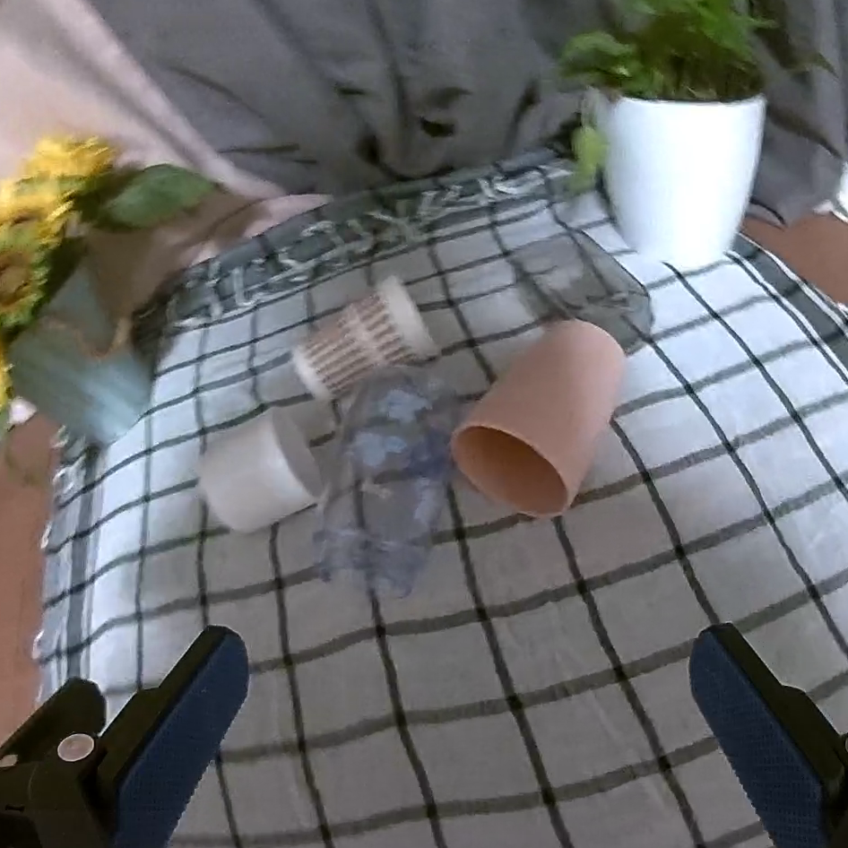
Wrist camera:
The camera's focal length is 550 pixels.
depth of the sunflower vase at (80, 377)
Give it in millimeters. around 386 mm
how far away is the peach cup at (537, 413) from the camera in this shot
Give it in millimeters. around 280 mm
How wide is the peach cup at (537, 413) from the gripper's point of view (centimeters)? around 6.3 cm
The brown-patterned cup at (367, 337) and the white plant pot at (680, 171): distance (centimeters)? around 25.9 cm
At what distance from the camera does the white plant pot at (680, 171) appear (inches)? around 13.3 in
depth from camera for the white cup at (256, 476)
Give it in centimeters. around 31.6 cm
